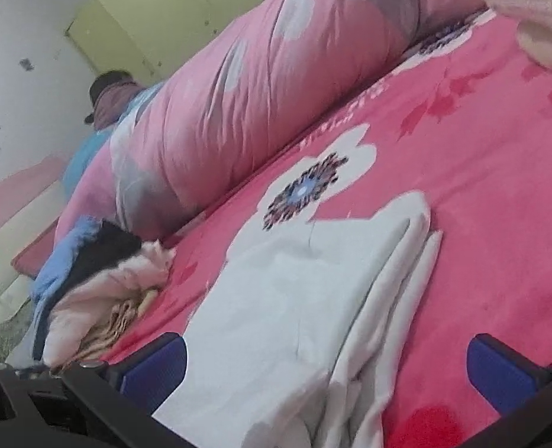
What's the distance from my viewpoint to point (47,41)?
(A) 229.6 cm (B) 155.3 cm
A
Say which is more distant from the camera: point (508,226) or point (86,395).
(A) point (86,395) (B) point (508,226)
B
Quick check: how far is point (98,265) from point (60,200)?
(A) 65.4 cm (B) 140.4 cm (C) 30.4 cm (D) 14.2 cm
B
Give me the range from the camera to point (184,9).
(A) 216.8 cm (B) 108.8 cm
A
Find out if point (428,274) is farther than 11 cm from the camera
(A) Yes (B) No
A
